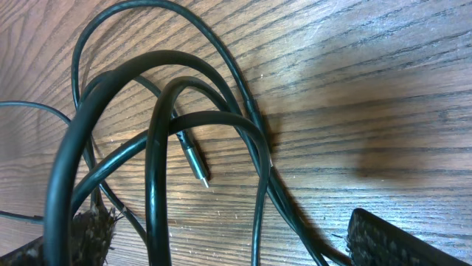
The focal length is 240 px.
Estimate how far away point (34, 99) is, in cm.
23.2
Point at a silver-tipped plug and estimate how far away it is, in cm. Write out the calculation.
Location: (197, 165)
Edge pixels: (188, 148), (208, 187)
Span in pixels = sqrt((208 - 188)^2 + (187 - 148)^2) = 44 px
Physical span ≈ 2.9 cm
Distance from the camera = focal length * physical span / span in pixels = 240 * 2.9 / 44 = 15.8 cm
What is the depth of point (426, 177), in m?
0.10
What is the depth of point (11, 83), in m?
0.25
